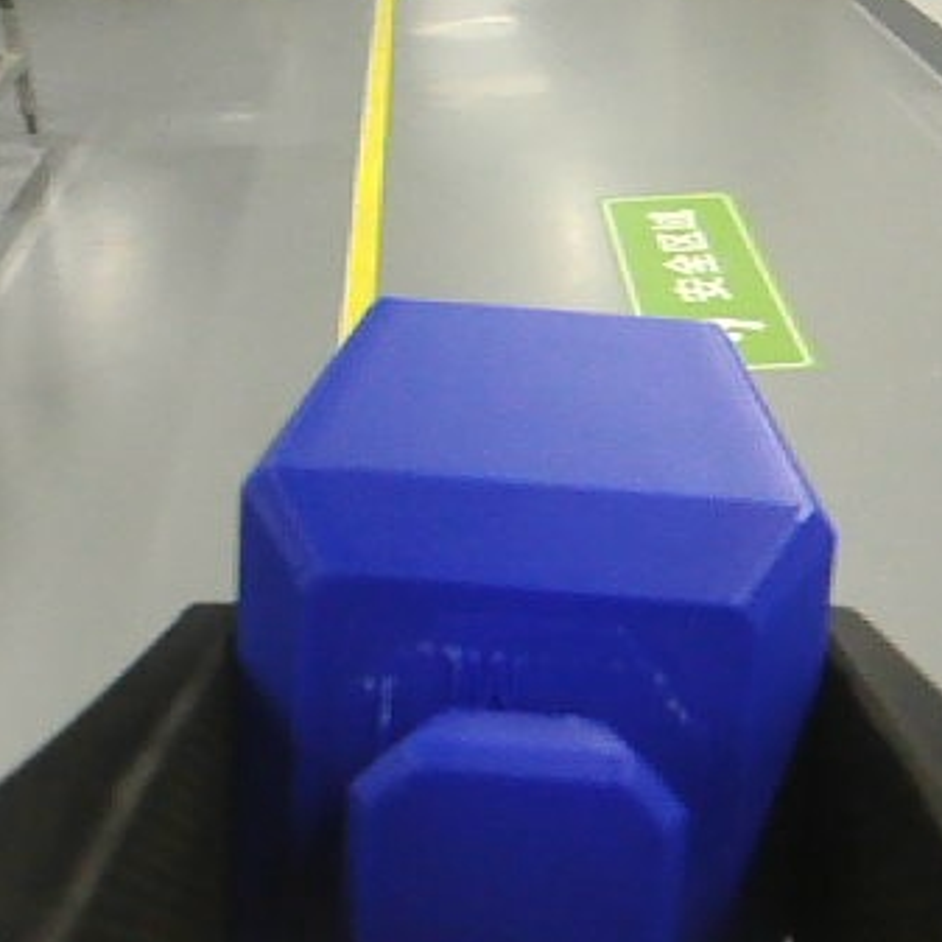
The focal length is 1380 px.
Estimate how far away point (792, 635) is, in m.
0.105
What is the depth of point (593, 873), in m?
0.097
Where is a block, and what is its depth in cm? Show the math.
Pixel: (529, 493)
Edges: (237, 653), (816, 699)
Size in pixels = √((816 - 237)² + (699 - 653)²) = 581 px
True size ≈ 4.5 cm
Distance from the camera = focal length · true size / size in pixels = 1380 · 4.5 / 581 = 10.7 cm
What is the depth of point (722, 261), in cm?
258.8
